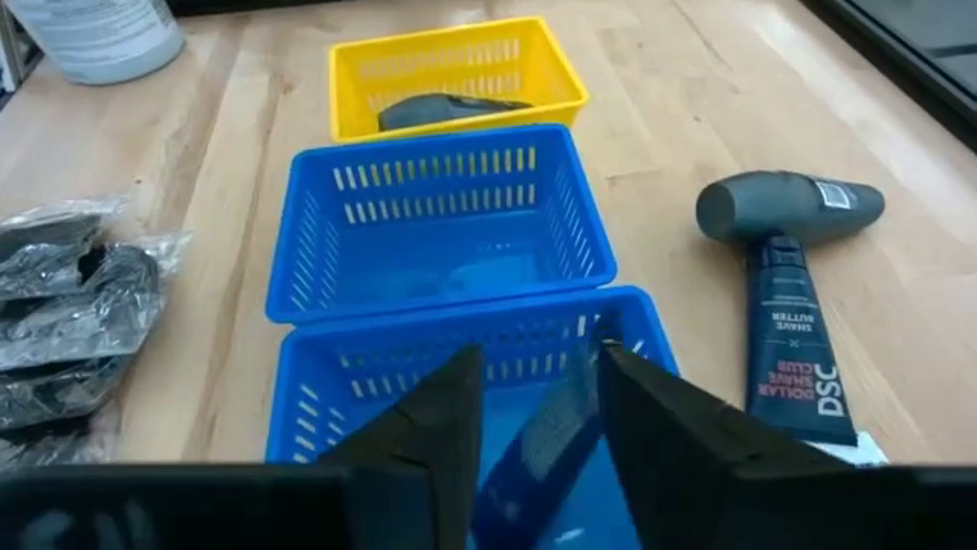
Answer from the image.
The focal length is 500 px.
Question: Hand placement for shoving the dark tube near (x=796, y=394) away from the gripper: left or right side of it, from the camera's view?
(a) left
(b) right
Answer: a

Question: Mirror this picture across its vertical midline: is the dark tube now left or right of centre?
(a) right
(b) left
Answer: b

